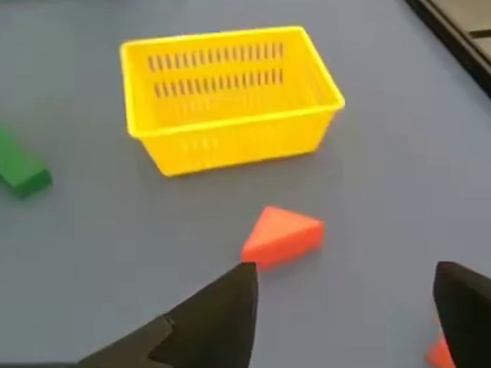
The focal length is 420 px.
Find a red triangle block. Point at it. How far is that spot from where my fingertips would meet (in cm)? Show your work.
Where the fingertips would meet: at (345, 279), depth ≈ 10.9 cm
Red triangle block: at (280, 234), depth ≈ 26.6 cm
Forward = object depth − fingertip depth = 26.6 − 10.9 = 15.7 cm
Right of the fingertips ≈ -2.5 cm
Down from the fingertips ≈ -0.1 cm
Straight-line distance = √(forward² + right² + down²) = √(15.7² + (-2.5)² + (-0.1)²) = 15.9 cm
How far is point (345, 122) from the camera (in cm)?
37.9
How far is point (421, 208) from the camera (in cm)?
32.8
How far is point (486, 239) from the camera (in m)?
0.32
